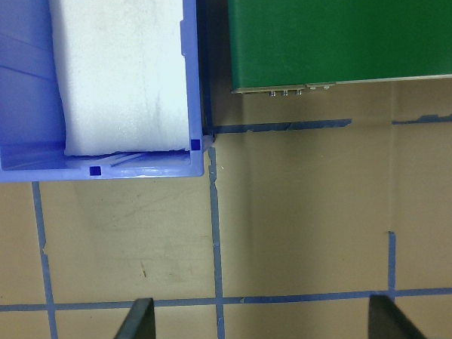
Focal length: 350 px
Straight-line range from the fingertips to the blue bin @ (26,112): 33.4 centimeters.
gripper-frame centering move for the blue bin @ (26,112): 23.0 centimeters to the left / 10.4 centimeters up.
